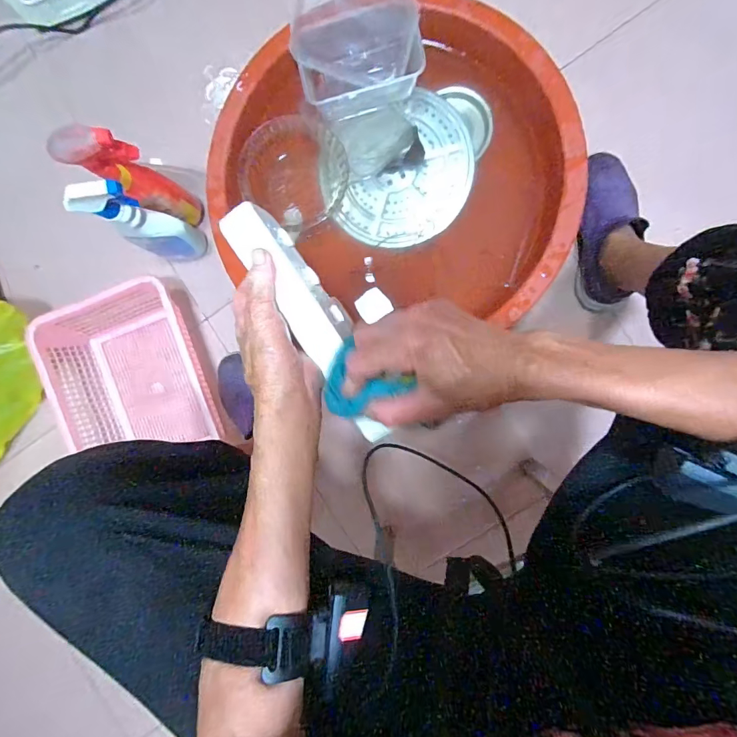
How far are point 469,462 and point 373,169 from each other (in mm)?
516

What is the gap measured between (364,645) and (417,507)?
385mm

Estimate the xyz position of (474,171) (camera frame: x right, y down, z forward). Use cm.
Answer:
(17.0, -31.3, 63.7)

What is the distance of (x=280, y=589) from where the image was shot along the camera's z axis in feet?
0.86

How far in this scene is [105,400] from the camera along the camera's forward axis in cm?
75.7

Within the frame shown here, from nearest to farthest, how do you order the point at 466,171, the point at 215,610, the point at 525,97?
1. the point at 215,610
2. the point at 525,97
3. the point at 466,171

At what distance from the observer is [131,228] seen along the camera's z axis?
0.59 metres

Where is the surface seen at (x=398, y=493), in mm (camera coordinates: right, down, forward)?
(54, 221, 709)

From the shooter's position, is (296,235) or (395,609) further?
(296,235)

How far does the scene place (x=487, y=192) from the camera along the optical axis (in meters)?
0.62

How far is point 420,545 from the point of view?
2.270 feet

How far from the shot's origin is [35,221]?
2.913ft

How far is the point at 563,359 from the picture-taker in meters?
0.25

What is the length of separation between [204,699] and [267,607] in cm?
5.9

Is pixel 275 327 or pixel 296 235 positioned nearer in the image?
pixel 275 327

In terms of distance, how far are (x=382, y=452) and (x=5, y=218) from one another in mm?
925

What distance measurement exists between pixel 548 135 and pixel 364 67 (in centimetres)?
28.2

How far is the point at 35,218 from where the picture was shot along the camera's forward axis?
0.89m

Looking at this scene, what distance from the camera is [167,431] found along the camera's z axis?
2.443 feet

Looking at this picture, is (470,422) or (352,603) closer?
(352,603)

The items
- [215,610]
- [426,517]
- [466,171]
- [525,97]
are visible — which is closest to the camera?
[215,610]

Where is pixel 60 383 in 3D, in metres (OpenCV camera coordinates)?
(-0.528, 0.026, 0.684)

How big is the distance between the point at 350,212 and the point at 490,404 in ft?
1.66
